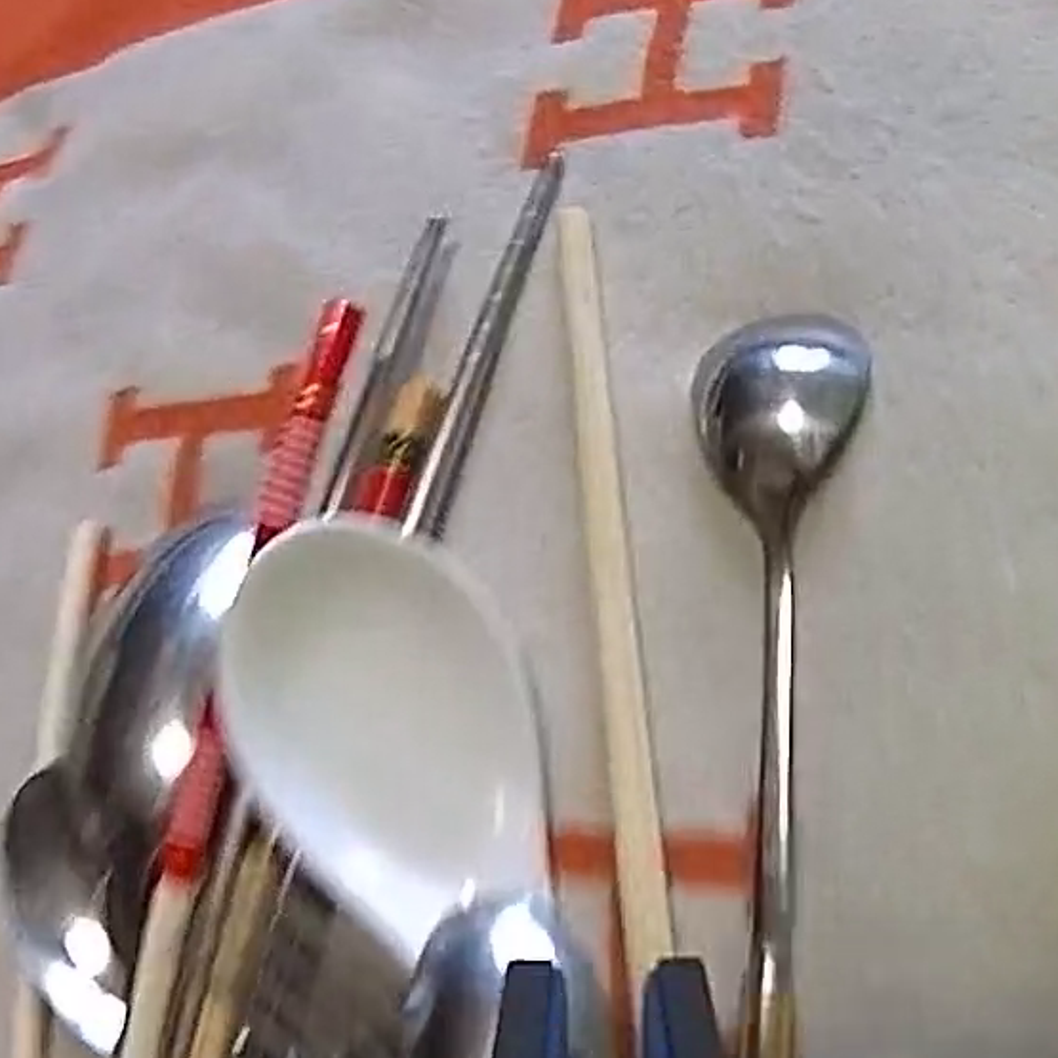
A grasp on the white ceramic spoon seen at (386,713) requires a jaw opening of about four centimetres.
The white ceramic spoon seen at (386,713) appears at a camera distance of fifteen centimetres.
